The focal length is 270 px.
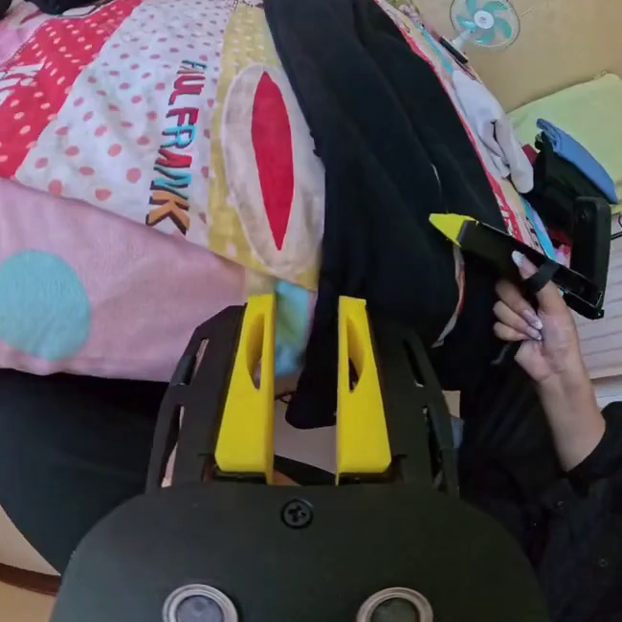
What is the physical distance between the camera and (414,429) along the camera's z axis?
7.0 cm

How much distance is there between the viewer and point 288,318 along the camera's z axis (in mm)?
161

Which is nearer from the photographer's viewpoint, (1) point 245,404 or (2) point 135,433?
(1) point 245,404

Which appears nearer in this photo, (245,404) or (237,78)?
(245,404)

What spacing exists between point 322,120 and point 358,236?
0.327 ft

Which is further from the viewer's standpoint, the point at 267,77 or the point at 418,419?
the point at 267,77

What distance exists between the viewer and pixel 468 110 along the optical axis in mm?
526

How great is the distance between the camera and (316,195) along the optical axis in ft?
0.587

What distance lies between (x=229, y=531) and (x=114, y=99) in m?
0.237

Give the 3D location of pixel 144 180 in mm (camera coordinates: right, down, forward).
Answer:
(-91, -71, 121)

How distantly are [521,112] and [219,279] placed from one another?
281.4 centimetres

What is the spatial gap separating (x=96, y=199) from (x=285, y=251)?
0.373 feet

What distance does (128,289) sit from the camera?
4.78 inches

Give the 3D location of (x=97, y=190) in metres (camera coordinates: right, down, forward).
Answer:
(-0.113, -0.062, 0.107)

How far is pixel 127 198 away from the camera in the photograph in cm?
11.5

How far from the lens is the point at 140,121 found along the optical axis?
128 mm

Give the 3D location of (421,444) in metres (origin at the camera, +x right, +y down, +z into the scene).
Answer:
(0.030, 0.037, 0.066)

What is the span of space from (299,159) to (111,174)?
0.418 ft

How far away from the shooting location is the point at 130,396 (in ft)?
0.530

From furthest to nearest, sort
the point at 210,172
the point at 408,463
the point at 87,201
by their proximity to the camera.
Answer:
the point at 210,172 > the point at 87,201 > the point at 408,463

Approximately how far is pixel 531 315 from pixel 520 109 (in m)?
2.668

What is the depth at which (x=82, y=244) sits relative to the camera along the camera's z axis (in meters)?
0.106

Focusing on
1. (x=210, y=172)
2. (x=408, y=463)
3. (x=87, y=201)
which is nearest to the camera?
(x=408, y=463)
